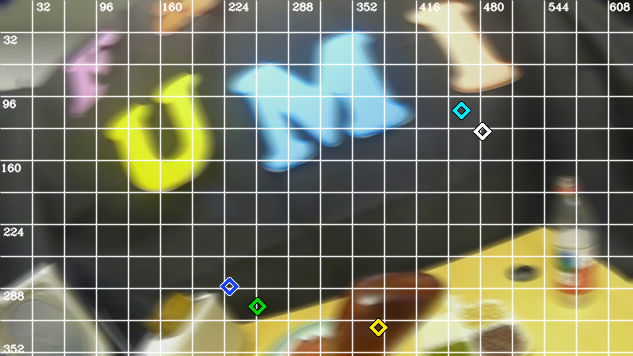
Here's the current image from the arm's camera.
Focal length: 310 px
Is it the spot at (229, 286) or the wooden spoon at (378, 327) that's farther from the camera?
the spot at (229, 286)
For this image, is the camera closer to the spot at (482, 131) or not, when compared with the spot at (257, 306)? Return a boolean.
true
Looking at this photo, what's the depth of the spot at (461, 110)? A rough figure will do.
0.63 meters
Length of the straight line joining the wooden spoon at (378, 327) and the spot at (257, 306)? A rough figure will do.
0.82 meters
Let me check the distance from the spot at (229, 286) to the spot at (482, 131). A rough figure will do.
0.82 meters
